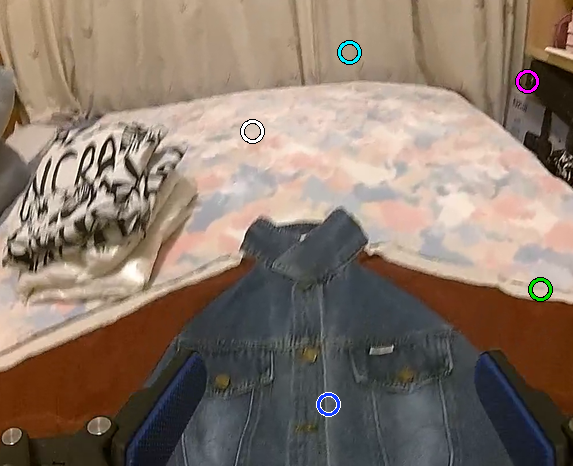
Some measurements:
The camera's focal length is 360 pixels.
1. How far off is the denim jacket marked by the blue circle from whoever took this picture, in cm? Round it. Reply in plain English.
The camera sees the denim jacket marked by the blue circle at a depth of 36 cm.
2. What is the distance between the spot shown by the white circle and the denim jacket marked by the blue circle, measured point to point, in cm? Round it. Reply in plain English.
Measured point to point, the spot shown by the white circle and the denim jacket marked by the blue circle are 91 cm apart.
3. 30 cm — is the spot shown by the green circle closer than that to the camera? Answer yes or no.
No
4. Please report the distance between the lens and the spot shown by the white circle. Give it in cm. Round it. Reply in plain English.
The spot shown by the white circle sits 110 cm from the camera.
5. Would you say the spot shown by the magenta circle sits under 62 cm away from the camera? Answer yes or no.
No
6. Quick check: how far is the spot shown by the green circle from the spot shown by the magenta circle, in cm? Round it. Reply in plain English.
The estimated distance from the spot shown by the magenta circle to the spot shown by the green circle is 121 cm.
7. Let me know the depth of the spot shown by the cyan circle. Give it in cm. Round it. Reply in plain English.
From where the picture was taken, the spot shown by the cyan circle is about 137 cm away.
